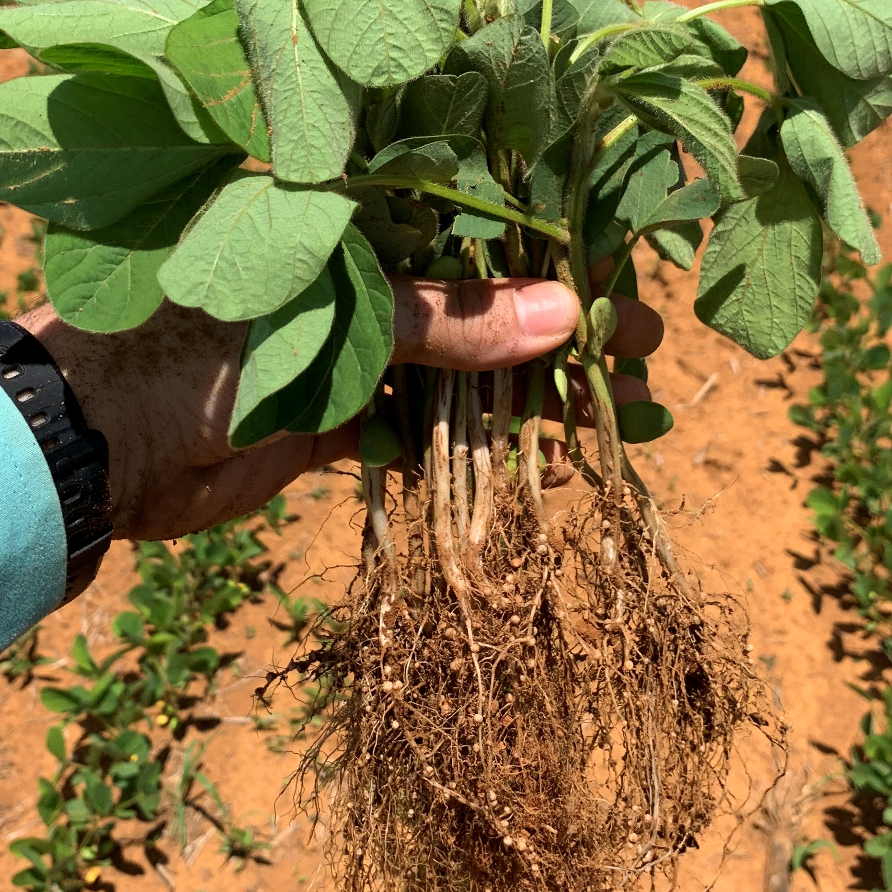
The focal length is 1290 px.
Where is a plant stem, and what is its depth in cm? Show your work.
Location: (584, 296)
Edge pixels: (584, 106), (609, 485)
Size in pixels = sqrt((609 - 584)**2 + (485 - 106)**2) = 380 px
True size ~ 10.0 cm
Depth = focal length * true size / size in pixels = 1290 * 10.0 / 380 = 33.9 cm
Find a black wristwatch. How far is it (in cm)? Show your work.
Location: (53, 438)
Edge pixels: (0, 321), (98, 568)
Size in pixels = sqrt((98 - 0)**2 + (568 - 321)**2) = 266 px
True size ~ 6.6 cm
Depth = focal length * true size / size in pixels = 1290 * 6.6 / 266 = 32.0 cm
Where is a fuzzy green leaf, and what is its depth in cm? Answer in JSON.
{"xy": [75, 147], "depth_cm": 27.9}
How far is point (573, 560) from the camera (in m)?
0.36
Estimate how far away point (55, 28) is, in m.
0.27
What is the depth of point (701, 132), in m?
0.29
